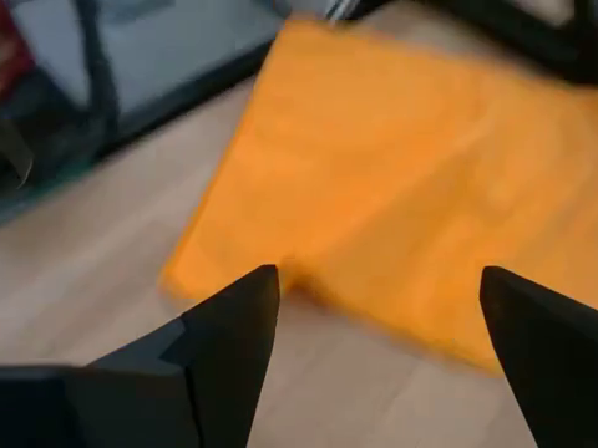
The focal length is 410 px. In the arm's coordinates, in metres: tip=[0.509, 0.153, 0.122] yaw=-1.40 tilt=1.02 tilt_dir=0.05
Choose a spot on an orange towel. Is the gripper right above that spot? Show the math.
Orange towel: pixel (425, 166)
Going straight down, the gripper lands at: (310, 407)
Offset right in the picture ≈ 0.078 m
Offset up in the picture ≈ 0.172 m
Picture right, in the arm's axes = (cos(yaw), sin(yaw)) = (cos(-1.40), sin(-1.40)) = (0.170, -0.985)
Picture up, in the arm's axes = (-sin(yaw), cos(yaw)) = (0.985, 0.170)
Move = offset right · picture right + offset up · picture up = 0.078 · (0.170, -0.985) + 0.172 · (0.985, 0.170) = (0.183, -0.048) m
Goal = tip + move = (0.509, 0.153) + (0.183, -0.048) = (0.692, 0.105) m
Distance to move = √(0.183² + (-0.048)²) = 0.189 m
Lined up (within 0.02 m)? 0.189 ≥ 0.02, so no
